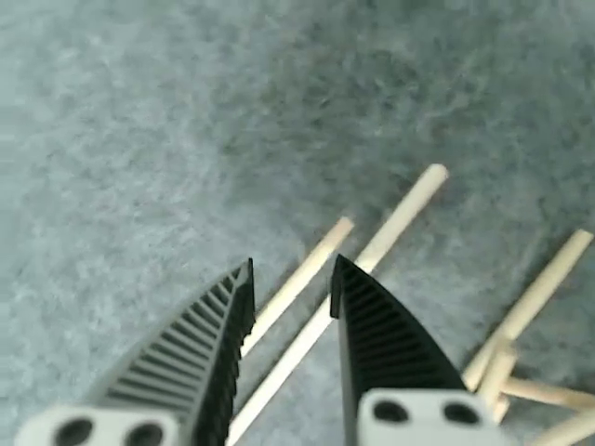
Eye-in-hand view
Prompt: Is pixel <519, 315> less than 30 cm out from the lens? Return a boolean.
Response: true

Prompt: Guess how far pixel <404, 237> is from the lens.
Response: 13.8 cm

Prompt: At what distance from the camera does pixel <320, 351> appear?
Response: 14.8 cm

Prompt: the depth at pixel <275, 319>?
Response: 14.9 cm

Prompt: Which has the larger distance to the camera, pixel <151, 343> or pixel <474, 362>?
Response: pixel <474, 362>

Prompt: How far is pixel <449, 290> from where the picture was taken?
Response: 14.1 cm

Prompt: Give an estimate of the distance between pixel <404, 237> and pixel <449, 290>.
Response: 2.4 cm

